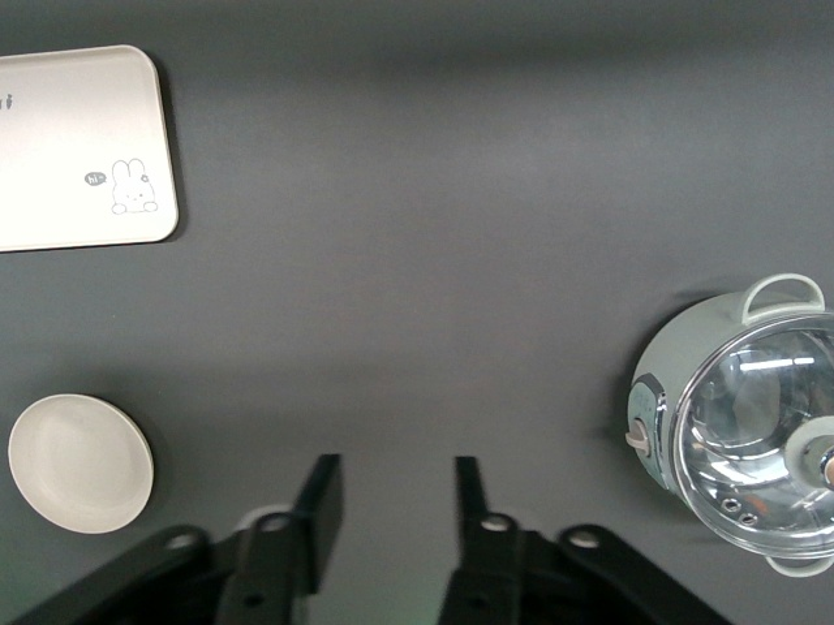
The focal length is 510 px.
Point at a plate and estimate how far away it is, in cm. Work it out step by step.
Pixel: (80, 456)
Endpoints: (13, 429), (149, 497)
Apparent span = √((149 − 13)² + (497 − 429)²) = 152 px
True span ≈ 20.4 cm
Depth = focal length × true span ÷ apparent span = 510 × 20.4 ÷ 152 = 68.4 cm
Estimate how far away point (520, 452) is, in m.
0.63
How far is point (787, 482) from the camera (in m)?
0.49
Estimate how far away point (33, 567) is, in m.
0.73
